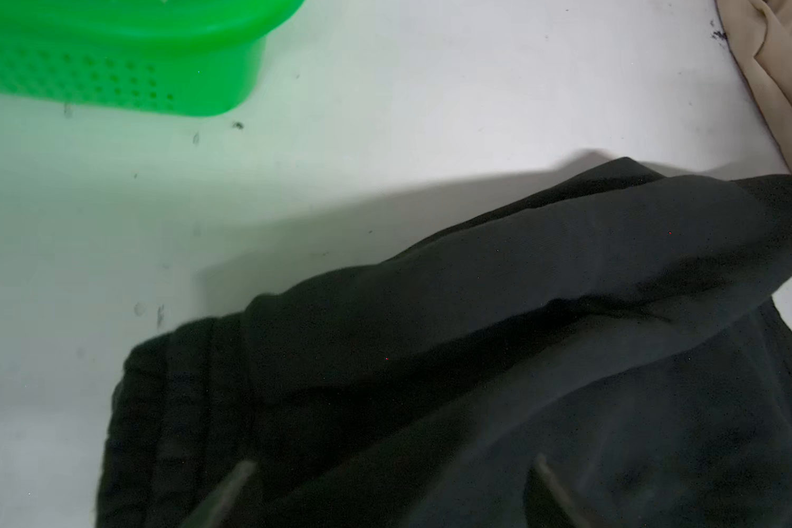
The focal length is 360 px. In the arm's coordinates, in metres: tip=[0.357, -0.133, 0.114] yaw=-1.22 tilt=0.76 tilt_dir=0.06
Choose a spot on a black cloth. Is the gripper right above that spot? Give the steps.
Black cloth: pixel (651, 413)
Where the gripper would land: (336, 429)
Offset right in the image ~ 0.169 m
Offset up in the image ~ 0.005 m
Image right, in the arm's axes = (cos(yaw), sin(yaw)) = (cos(-1.22), sin(-1.22)) = (0.344, -0.939)
Image up, in the arm's axes = (-sin(yaw), cos(yaw)) = (0.939, 0.344)
Move = offset right * image right + offset up * image up = 0.169 * (0.344, -0.939) + 0.005 * (0.939, 0.344) = (0.063, -0.157) m
Goal = tip + move = (0.357, -0.133) + (0.063, -0.157) = (0.420, -0.290) m
Distance to move = sqrt(0.063**2 + (-0.157)**2) = 0.169 m
Lined up (within 0.02 m)? 0.169 >= 0.02, so no
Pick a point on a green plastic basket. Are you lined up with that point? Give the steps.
Green plastic basket: pixel (134, 37)
Where the gripper would land: (336, 429)
Offset right in the image ~ -0.078 m
Offset up in the image ~ 0.119 m
Image right, in the arm's axes = (cos(yaw), sin(yaw)) = (cos(-1.22), sin(-1.22)) = (0.344, -0.939)
Image up, in the arm's axes = (-sin(yaw), cos(yaw)) = (0.939, 0.344)
Move = offset right * image right + offset up * image up = -0.078 * (0.344, -0.939) + 0.119 * (0.939, 0.344) = (0.085, 0.114) m
Goal = tip + move = (0.357, -0.133) + (0.085, 0.114) = (0.442, -0.019) m
Distance to move = sqrt(0.085**2 + 0.114**2) = 0.142 m
Lined up (within 0.02 m)? 0.142 >= 0.02, so no
